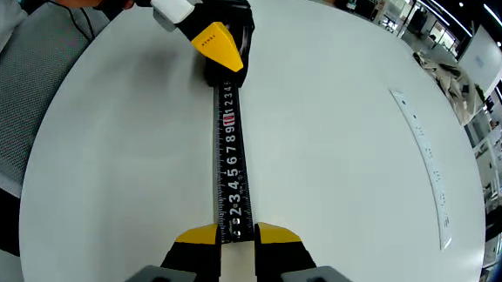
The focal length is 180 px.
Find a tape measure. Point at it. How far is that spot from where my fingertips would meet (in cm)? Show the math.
Where the fingertips would meet: pixel (245, 221), depth ≈ 12.5 cm
Tape measure: pixel (233, 190), depth ≈ 12.5 cm
Forward = object depth - fingertip depth = 12.5 - 12.5 = 0.0 cm
Right of the fingertips ≈ -0.9 cm
Down from the fingertips ≈ -2.5 cm
Total distance = √(forward² + right² + down²) = √(0.0² + (-0.9)² + (-2.5)²) = 2.7 cm
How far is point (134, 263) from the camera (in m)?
0.100
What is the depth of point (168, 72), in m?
0.203
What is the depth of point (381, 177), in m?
0.156
